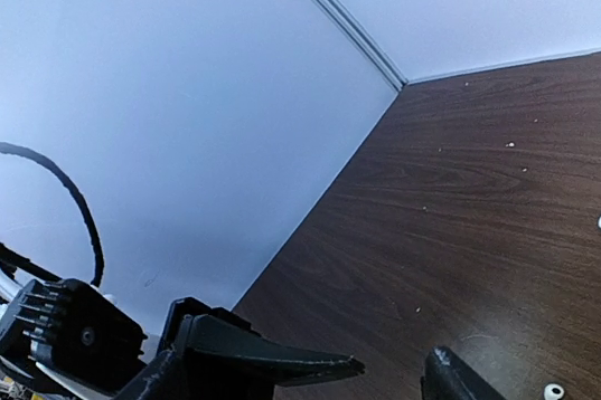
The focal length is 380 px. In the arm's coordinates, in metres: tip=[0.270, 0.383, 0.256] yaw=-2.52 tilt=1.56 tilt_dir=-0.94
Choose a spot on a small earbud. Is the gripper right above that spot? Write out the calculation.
Small earbud: at (553, 390)
Where the gripper would land: below the image
Error right in the image ≈ 0.031 m
Error up in the image ≈ 0.057 m
Image right, in the arm's axes = (cos(yaw), sin(yaw)) = (cos(-2.52), sin(-2.52)) = (-0.813, -0.582)
Image up, in the arm's axes = (-sin(yaw), cos(yaw)) = (0.582, -0.813)
Move = error right * image right + error up * image up = 0.031 * (-0.813, -0.582) + 0.057 * (0.582, -0.813) = (0.008, -0.064) m
Target = tip + move = (0.270, 0.383) + (0.008, -0.064) = (0.278, 0.319) m
Length of the move = sqrt(0.008^2 + (-0.064)^2) = 0.064 m
Lined up (within 0.02 m)? 0.064 >= 0.02, so no
